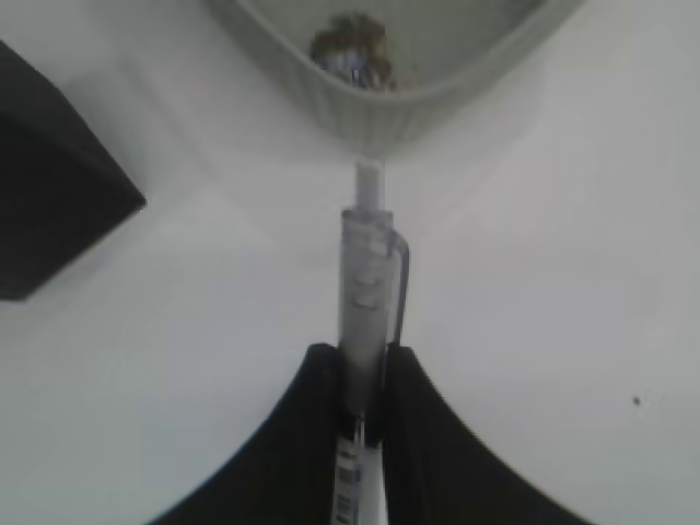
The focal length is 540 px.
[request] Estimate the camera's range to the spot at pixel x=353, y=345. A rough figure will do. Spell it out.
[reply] Eleven centimetres
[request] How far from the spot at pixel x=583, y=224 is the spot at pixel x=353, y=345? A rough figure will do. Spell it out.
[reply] Seventeen centimetres
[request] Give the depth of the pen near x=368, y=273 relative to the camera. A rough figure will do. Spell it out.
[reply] Eleven centimetres
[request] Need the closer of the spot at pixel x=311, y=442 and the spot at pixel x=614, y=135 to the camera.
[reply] The spot at pixel x=311, y=442
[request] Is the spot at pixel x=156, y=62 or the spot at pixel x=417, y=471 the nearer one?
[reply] The spot at pixel x=417, y=471
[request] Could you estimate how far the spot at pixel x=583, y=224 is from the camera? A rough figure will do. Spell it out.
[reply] Twenty-five centimetres
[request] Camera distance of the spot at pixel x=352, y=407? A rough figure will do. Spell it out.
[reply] Eleven centimetres
